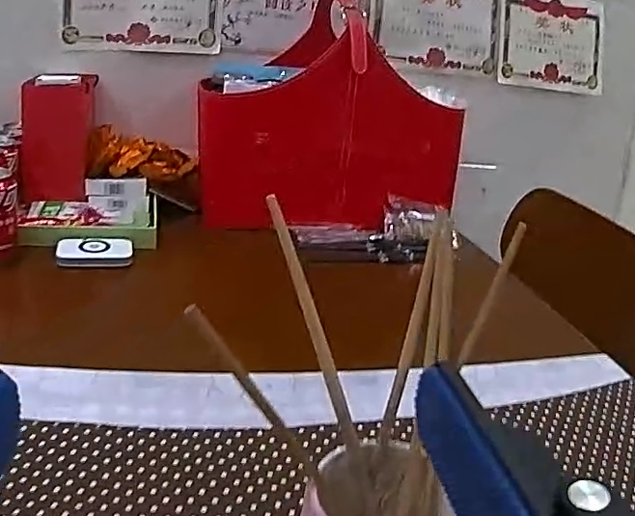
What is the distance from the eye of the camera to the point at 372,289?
0.749 m

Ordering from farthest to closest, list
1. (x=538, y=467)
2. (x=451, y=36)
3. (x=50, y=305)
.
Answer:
(x=451, y=36) > (x=50, y=305) > (x=538, y=467)

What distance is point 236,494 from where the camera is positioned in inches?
15.81

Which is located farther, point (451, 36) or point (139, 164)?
point (451, 36)

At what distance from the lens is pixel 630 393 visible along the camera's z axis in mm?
564

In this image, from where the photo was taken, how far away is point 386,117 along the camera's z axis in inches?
33.93

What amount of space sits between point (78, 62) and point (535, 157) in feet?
3.042

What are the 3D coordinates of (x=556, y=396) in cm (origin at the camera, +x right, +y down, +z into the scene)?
(24.4, 14.0, 55.5)

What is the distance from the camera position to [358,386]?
544 millimetres

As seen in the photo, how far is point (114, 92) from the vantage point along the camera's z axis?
94.7 centimetres

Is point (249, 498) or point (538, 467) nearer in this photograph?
point (538, 467)

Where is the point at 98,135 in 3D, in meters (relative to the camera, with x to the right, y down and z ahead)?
(-0.356, -0.201, 0.915)

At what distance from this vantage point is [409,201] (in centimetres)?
92.4

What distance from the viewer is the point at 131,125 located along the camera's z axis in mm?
976

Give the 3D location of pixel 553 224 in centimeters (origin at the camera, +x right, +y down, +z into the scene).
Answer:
(41.8, -5.3, 98.9)

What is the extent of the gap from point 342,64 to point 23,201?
0.521 meters

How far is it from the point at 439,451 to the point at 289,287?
0.622 m

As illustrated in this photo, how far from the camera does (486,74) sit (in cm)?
110.3

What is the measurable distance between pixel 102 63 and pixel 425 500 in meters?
0.886

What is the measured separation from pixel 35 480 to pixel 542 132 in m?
1.144

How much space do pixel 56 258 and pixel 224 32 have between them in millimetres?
498

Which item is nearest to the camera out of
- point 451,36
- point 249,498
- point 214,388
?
point 249,498
